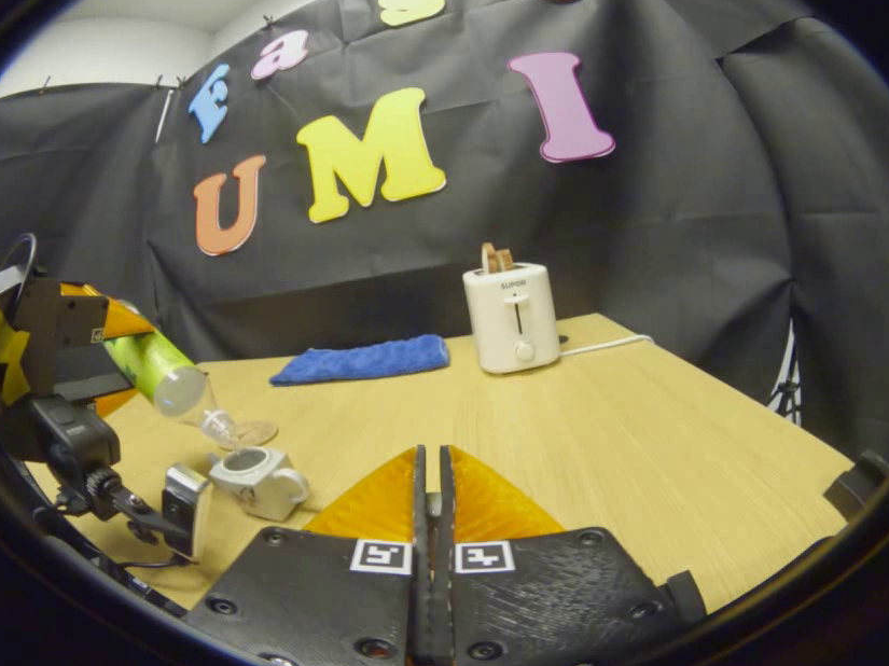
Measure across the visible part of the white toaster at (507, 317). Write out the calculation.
Actual size ≈ 11.9 cm
Opposite edges: (472, 324), (552, 310)
Size in the image = √((552 - 472)² + (324 - 310)²) = 81 px
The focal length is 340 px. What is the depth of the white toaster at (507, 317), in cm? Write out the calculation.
Distance from the camera = focal length · actual size / size in the image = 340 · 11.9 / 81 = 50.0 cm
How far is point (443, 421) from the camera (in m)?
0.38
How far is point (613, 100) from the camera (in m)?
0.53
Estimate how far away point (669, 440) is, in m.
0.23
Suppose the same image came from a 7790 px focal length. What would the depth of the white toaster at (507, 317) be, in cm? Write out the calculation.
Distance from the camera = focal length · actual size / size in the image = 7790 · 11.9 / 81 = 1144.5 cm
